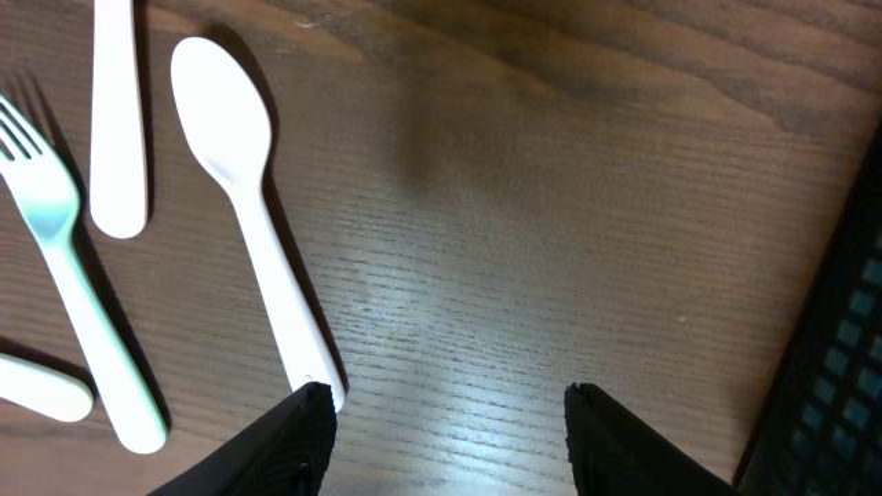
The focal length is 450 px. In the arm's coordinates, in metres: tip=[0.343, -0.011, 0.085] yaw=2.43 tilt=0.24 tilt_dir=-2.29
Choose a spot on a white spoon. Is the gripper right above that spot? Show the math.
White spoon: pixel (44, 390)
Where the gripper would land: (442, 279)
Error right in the picture ≈ -0.178 m
Error up in the picture ≈ -0.055 m
Picture right, in the arm's axes = (cos(yaw), sin(yaw)) = (cos(2.43), sin(2.43)) = (-0.757, 0.653)
Picture up, in the arm's axes = (-sin(yaw), cos(yaw)) = (-0.653, -0.757)
Move = error right × picture right + error up × picture up = -0.178 × (-0.757, 0.653) + (-0.055) × (-0.653, -0.757) = (0.171, -0.075) m
Target = tip + move = (0.343, -0.011) + (0.171, -0.075) = (0.514, -0.086) m
Distance to move = √(0.171² + (-0.075)²) = 0.187 m
Lined up (within 0.02 m)? 0.187 ≥ 0.02, so no
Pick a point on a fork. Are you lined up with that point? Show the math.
Fork: pixel (35, 172)
Where the gripper would land: (442, 279)
Error right in the picture ≈ -0.162 m
Error up in the picture ≈ 0.042 m
Picture right, in the arm's axes = (cos(yaw), sin(yaw)) = (cos(2.43), sin(2.43)) = (-0.757, 0.653)
Picture up, in the arm's axes = (-sin(yaw), cos(yaw)) = (-0.653, -0.757)
Move = error right × picture right + error up × picture up = -0.162 × (-0.757, 0.653) + 0.042 × (-0.653, -0.757) = (0.095, -0.138) m
Target = tip + move = (0.343, -0.011) + (0.095, -0.138) = (0.438, -0.149) m
Distance to move = √(0.095² + (-0.138)²) = 0.168 m
Lined up (within 0.02 m)? 0.168 ≥ 0.02, so no
